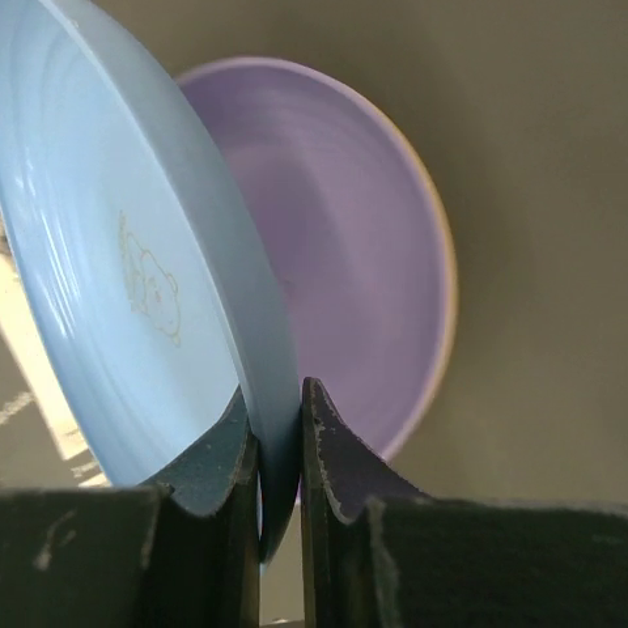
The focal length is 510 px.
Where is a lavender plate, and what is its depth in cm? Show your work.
Pixel: (364, 262)
Edge pixels: (275, 59), (423, 414)
Apparent size = √((423 − 275)² + (414 − 59)²) = 385 px
Physical size ≈ 16.1 cm
Depth = focal length × physical size ÷ apparent size = 510 × 16.1 ÷ 385 = 21.3 cm
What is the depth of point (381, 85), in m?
0.232
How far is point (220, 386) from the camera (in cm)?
16.4
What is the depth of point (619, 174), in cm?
19.8
